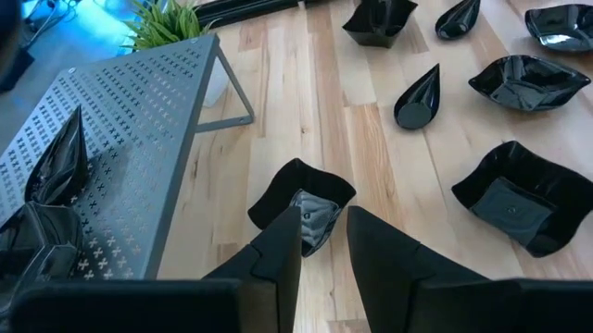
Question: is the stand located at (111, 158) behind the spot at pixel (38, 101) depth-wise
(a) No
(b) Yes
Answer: a

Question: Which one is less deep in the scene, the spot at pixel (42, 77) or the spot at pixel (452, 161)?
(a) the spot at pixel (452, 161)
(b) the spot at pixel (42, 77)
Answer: a

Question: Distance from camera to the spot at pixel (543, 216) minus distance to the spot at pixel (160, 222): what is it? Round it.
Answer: 0.06 meters

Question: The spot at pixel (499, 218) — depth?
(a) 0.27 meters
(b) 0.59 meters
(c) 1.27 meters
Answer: a

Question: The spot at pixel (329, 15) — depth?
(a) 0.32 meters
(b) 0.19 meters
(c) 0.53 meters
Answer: c

